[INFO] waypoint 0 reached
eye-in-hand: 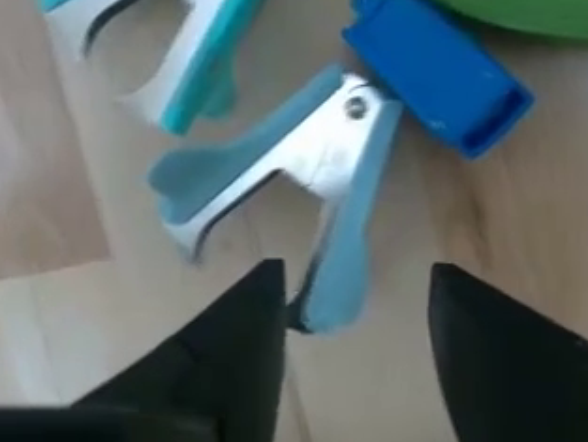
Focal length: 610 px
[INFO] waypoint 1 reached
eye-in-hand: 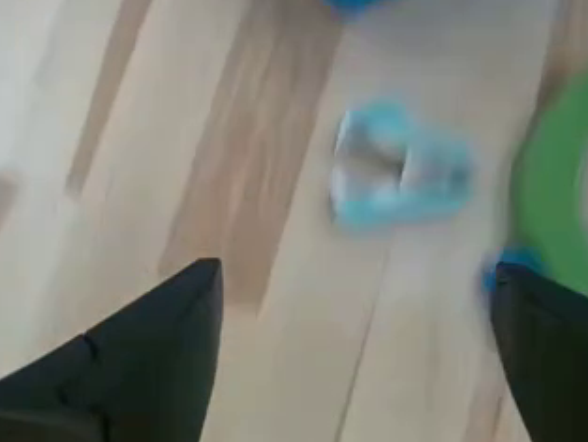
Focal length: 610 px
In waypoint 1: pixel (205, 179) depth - 10.2 in
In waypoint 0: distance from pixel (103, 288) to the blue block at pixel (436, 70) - 4.4 in
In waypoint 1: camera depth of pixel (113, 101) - 10.7 in
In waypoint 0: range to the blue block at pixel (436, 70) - 4.3 in
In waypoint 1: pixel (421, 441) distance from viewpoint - 9.1 in
